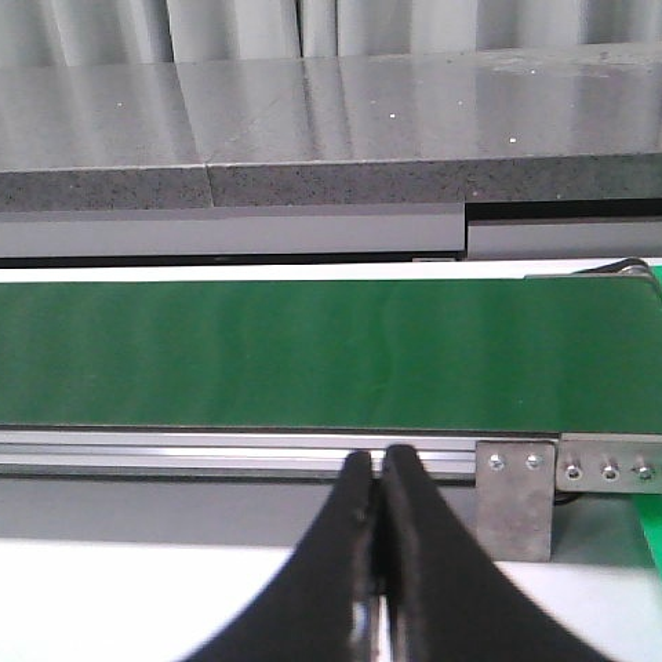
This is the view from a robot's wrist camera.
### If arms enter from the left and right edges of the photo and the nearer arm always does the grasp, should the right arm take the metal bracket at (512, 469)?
yes

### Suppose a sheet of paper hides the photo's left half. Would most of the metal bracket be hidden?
no

